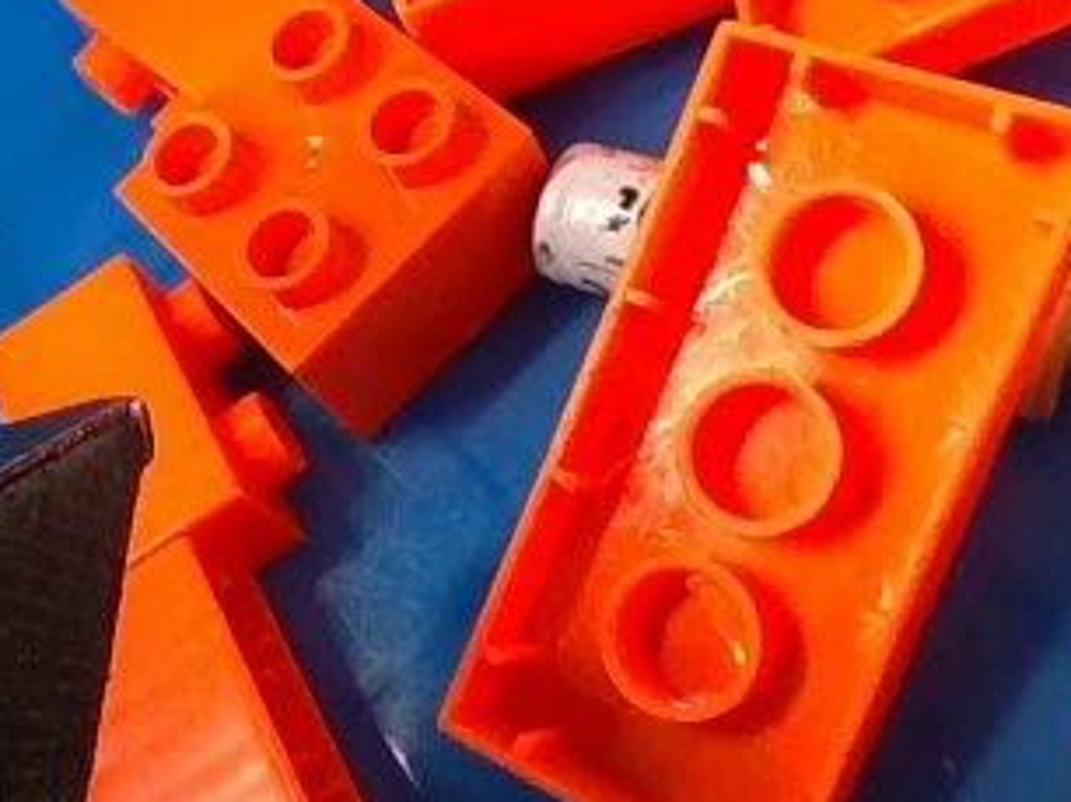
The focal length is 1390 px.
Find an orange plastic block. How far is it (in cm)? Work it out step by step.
Pixel: (834, 309)
Edges: (581, 375), (961, 529)
Span in the image = √((961 - 581)² + (529 - 375)²) = 410 px
True span ≈ 3.2 cm
Distance = focal length · true span / span in the image = 1390 · 3.2 / 410 = 10.8 cm
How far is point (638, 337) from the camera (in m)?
0.117
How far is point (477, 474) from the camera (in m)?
0.138
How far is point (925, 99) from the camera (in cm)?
11.2
